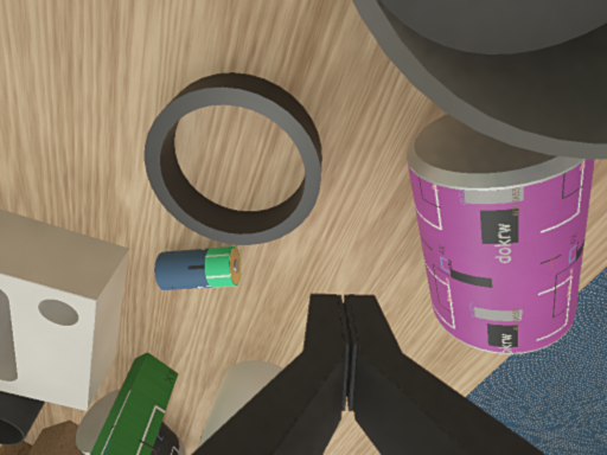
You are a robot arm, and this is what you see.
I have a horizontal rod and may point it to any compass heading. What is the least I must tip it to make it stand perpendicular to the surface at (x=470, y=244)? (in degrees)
Approx. 57°.
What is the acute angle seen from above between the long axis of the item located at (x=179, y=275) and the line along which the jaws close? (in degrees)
Approx. 9°.
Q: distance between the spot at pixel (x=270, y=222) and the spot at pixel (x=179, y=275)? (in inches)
Approx. 2.8 inches.
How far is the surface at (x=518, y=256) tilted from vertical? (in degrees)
Approx. 86°.
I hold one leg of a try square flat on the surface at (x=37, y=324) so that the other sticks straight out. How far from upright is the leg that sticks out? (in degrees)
Approx. 0°.
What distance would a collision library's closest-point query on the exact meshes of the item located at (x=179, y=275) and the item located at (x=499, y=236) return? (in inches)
Approx. 4.6 inches.
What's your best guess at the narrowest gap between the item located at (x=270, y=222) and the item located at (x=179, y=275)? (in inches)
Approx. 0.6 inches.
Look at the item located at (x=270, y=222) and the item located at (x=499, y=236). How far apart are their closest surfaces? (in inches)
Approx. 1.7 inches.
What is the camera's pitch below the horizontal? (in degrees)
Approx. 53°.
